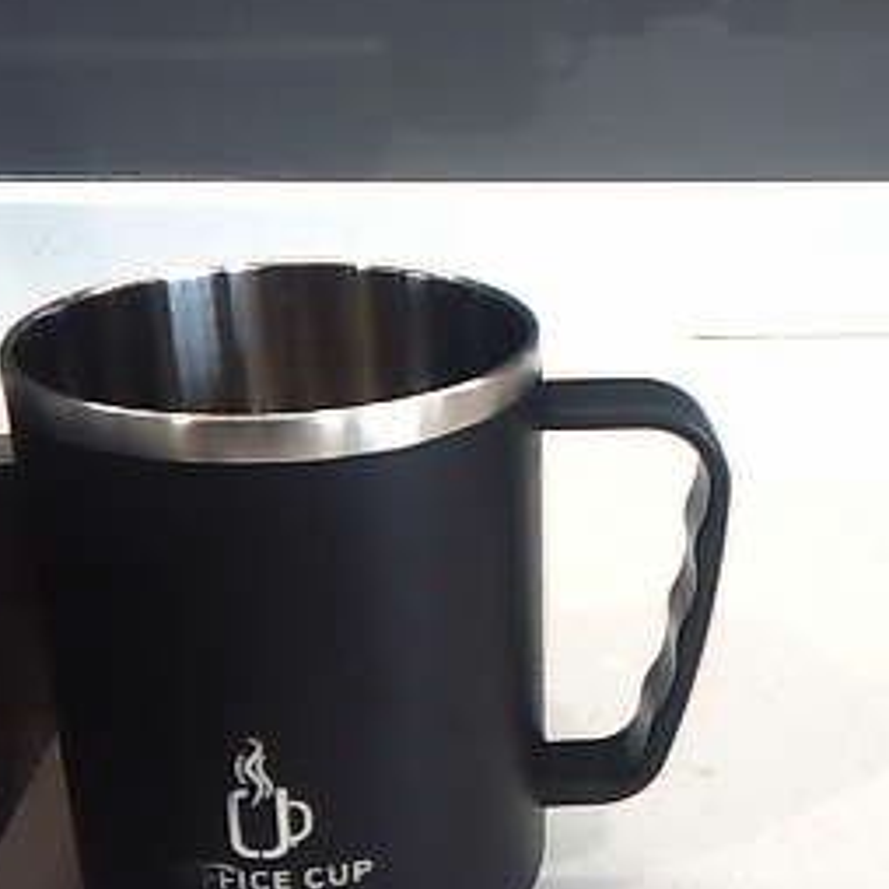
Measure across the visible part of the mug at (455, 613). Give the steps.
Real size: about 10.7 cm
Opposite edges: (54, 678), (714, 572)
Size in pixels = sqrt((714 - 54)^2 + (678 - 572)^2) = 668 px
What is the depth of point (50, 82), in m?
0.579
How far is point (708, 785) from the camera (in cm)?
33.0
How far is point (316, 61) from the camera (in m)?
0.584
